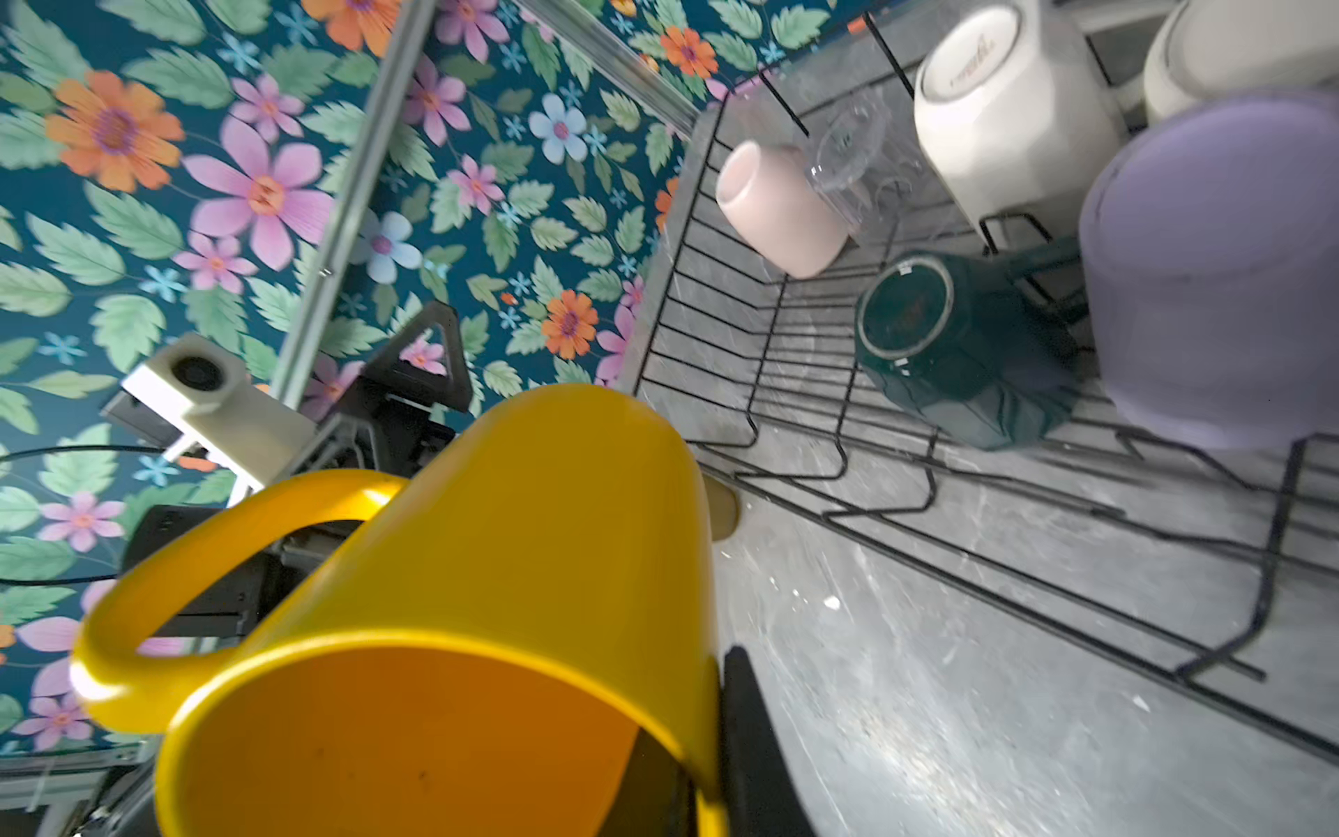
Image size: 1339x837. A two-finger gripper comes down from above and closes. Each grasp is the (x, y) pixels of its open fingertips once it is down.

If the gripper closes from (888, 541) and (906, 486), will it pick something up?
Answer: No

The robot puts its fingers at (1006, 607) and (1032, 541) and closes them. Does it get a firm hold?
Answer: Yes

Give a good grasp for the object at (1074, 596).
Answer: [[988, 587], [1002, 541]]

